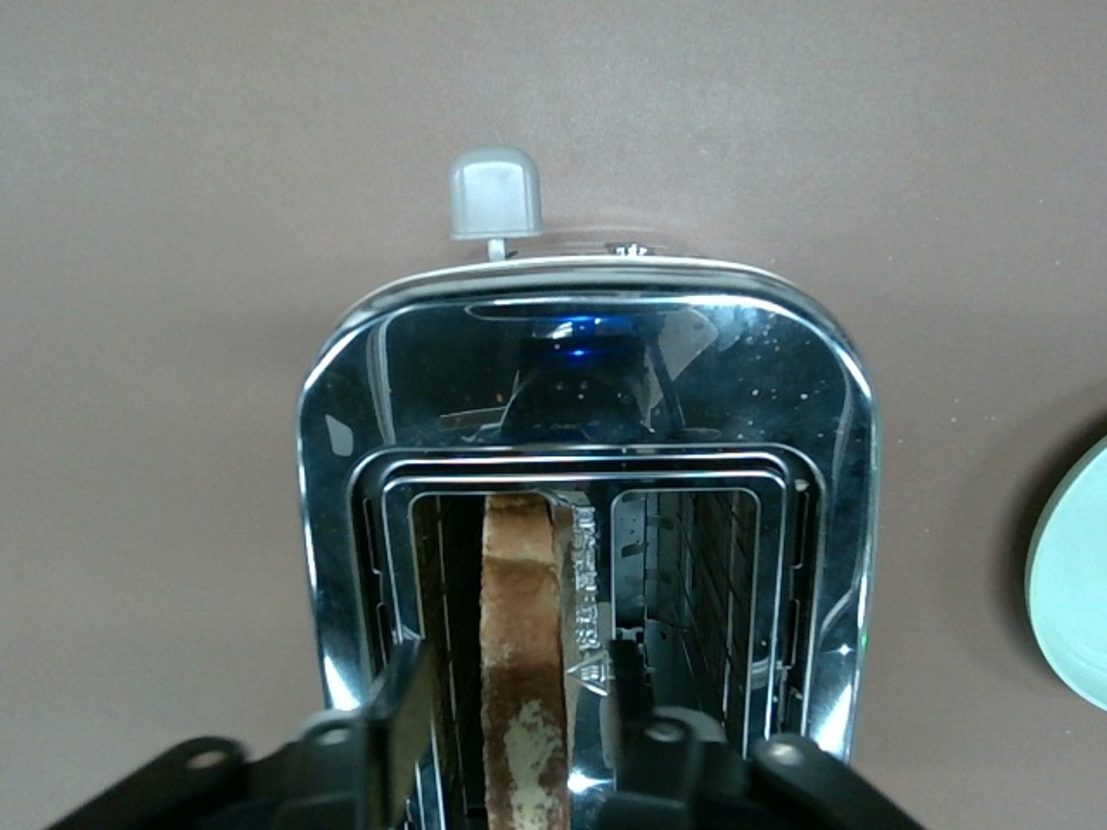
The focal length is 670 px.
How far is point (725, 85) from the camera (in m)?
0.304
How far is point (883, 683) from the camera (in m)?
0.392
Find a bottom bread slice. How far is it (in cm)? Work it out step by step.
Location: (521, 569)
Opposite edges: (481, 663), (561, 661)
Apparent span = sqrt((561 - 481)^2 + (663 - 661)^2) = 80 px
Actual span: about 1.7 cm
Distance from the camera = focal length * actual span / apparent span = 670 * 1.7 / 80 = 14.2 cm
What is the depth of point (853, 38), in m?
0.296
